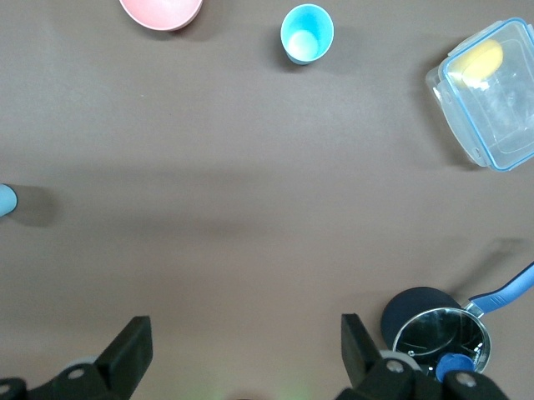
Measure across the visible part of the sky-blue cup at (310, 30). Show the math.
True size ≈ 8.2 cm
Edges: (283, 44), (331, 20)
Size in pixels = sqrt((331 - 283)^2 + (44 - 20)^2) = 54 px
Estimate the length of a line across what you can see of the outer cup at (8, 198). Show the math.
True size ≈ 4.8 cm
Edges: (8, 187), (8, 212)
Size in pixels = 212 - 187 = 25 px
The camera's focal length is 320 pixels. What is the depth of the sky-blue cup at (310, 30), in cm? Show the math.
Distance = focal length * true size / size in pixels = 320 * 8.2 / 54 = 48.6 cm
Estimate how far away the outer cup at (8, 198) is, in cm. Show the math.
Distance = focal length * true size / size in pixels = 320 * 4.8 / 25 = 61.4 cm
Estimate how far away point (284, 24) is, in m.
0.497
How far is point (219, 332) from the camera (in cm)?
66.0
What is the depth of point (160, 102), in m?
0.567
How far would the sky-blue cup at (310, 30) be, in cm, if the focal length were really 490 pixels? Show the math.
Distance = focal length * true size / size in pixels = 490 * 8.2 / 54 = 74.4 cm
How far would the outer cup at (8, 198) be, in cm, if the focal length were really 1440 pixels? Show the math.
Distance = focal length * true size / size in pixels = 1440 * 4.8 / 25 = 276.5 cm
